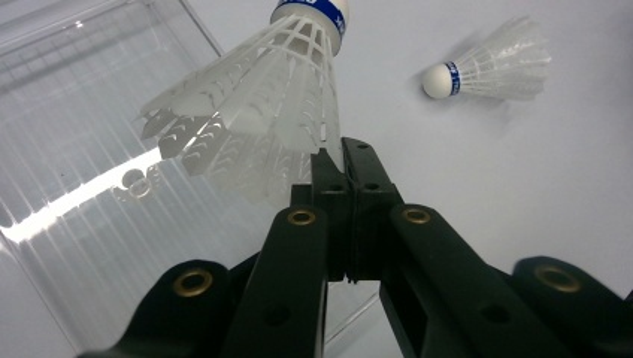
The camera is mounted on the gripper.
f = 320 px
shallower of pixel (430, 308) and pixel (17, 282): pixel (430, 308)
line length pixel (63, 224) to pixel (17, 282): 38 millimetres
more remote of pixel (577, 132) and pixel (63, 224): pixel (577, 132)
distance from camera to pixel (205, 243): 208 millimetres
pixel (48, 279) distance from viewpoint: 187 millimetres
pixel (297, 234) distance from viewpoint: 73 millimetres
